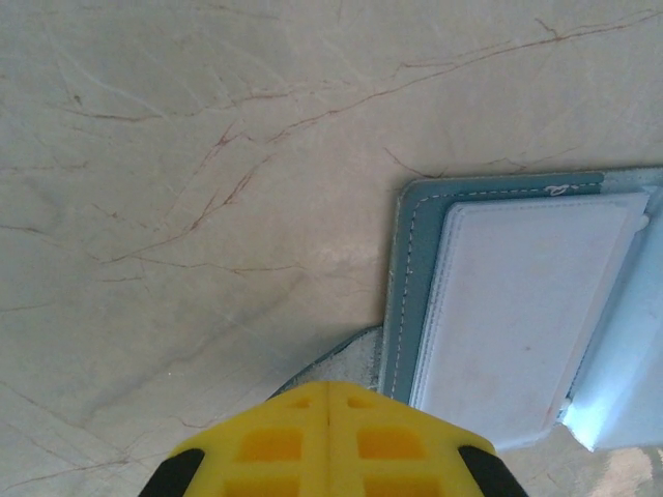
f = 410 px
Query: Do you have the card holder in sight? Answer yes or no.
Result: yes
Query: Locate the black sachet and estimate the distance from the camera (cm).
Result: I'd need a view that shows the black sachet, and this one doesn't.
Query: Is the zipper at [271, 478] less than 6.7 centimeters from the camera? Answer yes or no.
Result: No zipper in view, so I can't say.
